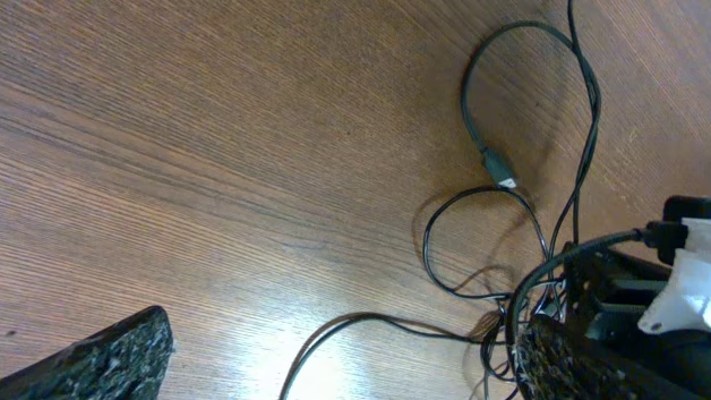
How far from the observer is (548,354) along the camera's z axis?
0.280ft

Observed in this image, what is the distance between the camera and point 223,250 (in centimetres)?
23.5

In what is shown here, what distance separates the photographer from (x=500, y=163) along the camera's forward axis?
301 millimetres

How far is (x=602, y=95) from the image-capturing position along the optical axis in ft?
1.088

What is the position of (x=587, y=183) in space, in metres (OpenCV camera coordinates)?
(0.228, -0.017, 0.360)

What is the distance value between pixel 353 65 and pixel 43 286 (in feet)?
0.718

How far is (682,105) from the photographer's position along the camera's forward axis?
0.384m

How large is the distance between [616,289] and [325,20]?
9.58 inches

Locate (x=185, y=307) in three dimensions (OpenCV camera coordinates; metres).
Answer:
(-0.110, 0.069, 0.236)

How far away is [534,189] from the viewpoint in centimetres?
33.3

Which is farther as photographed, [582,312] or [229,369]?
[229,369]

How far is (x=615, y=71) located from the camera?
32.9 centimetres

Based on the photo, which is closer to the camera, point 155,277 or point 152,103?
point 152,103

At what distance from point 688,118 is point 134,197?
532 millimetres

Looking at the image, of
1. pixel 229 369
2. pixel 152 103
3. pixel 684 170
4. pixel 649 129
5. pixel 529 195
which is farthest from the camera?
pixel 684 170

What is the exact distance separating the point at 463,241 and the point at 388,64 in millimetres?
162

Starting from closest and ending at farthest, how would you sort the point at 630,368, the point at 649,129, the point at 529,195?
the point at 630,368
the point at 529,195
the point at 649,129

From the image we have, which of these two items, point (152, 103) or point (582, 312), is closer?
point (152, 103)

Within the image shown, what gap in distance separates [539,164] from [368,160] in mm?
170

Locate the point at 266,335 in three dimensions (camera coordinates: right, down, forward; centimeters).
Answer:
(-6.5, 9.9, 26.7)

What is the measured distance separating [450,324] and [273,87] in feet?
0.853

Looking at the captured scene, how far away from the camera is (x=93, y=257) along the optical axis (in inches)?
8.11

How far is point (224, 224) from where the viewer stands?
230 mm
